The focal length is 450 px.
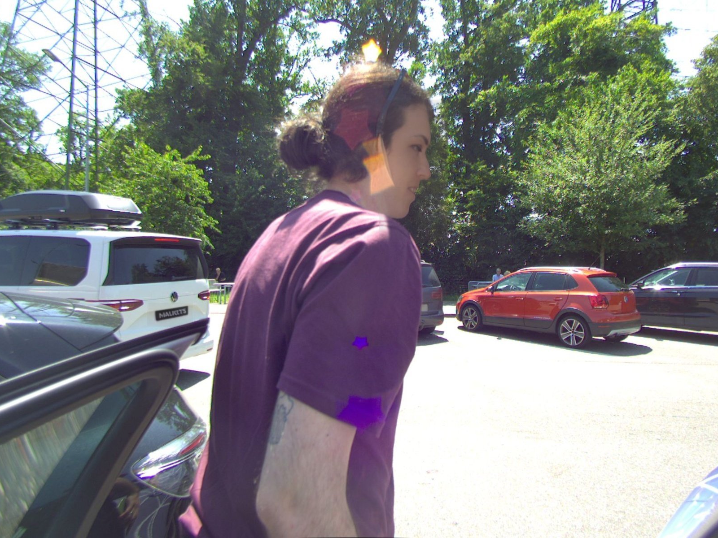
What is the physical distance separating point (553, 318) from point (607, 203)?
394 inches

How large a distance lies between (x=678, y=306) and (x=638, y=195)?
7220 millimetres

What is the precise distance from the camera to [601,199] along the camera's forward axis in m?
16.0

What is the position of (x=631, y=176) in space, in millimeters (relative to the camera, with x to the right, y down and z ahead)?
(10610, -3247, 15934)

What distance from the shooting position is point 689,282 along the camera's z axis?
9070 mm

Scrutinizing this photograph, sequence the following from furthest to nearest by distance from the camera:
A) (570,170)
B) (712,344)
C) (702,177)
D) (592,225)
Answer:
(702,177)
(570,170)
(592,225)
(712,344)

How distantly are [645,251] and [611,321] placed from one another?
50.0 feet

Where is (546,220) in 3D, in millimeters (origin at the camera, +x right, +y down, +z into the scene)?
(8157, -1864, 17452)

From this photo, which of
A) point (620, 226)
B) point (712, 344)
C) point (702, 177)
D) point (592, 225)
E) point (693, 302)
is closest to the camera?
point (712, 344)

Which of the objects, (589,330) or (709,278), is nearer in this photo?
(589,330)

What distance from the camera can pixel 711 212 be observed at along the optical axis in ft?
62.2

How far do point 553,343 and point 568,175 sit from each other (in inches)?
437

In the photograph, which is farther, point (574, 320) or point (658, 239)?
point (658, 239)

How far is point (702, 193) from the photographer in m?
19.2

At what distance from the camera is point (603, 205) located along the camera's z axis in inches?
620

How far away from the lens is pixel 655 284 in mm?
9492

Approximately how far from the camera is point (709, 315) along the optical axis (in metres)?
8.73

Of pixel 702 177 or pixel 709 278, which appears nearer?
pixel 709 278

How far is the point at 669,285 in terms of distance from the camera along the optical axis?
924 cm

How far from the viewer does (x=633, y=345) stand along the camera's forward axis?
8.12 meters

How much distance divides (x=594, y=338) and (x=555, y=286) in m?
1.17

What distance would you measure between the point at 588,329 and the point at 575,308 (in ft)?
1.39

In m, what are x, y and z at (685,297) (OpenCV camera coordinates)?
(7.13, 0.55, 9.04)
